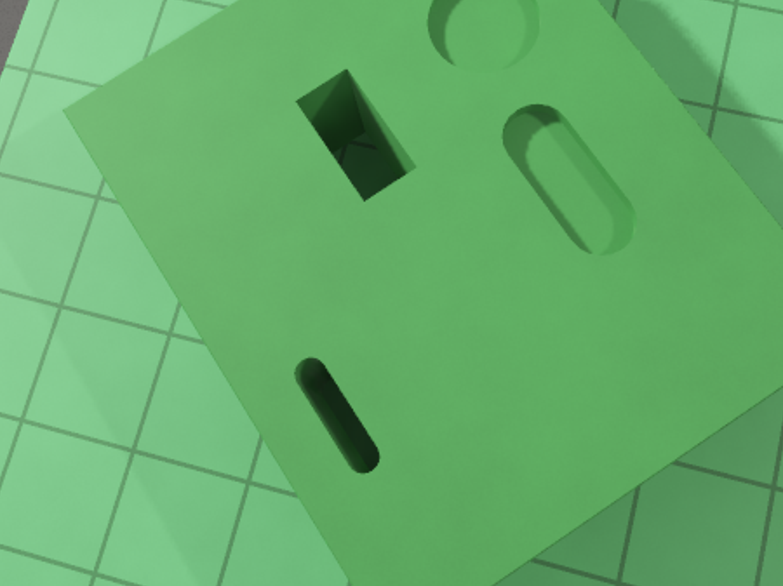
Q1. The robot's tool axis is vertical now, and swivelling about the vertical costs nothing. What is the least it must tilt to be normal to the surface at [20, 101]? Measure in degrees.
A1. 0 degrees

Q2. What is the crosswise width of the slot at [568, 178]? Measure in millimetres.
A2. 20mm

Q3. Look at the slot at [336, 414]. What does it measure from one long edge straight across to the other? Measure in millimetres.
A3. 9mm

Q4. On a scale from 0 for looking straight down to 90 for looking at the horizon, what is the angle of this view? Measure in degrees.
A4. 13 degrees

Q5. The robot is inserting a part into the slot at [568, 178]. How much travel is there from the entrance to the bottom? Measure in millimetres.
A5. 6mm

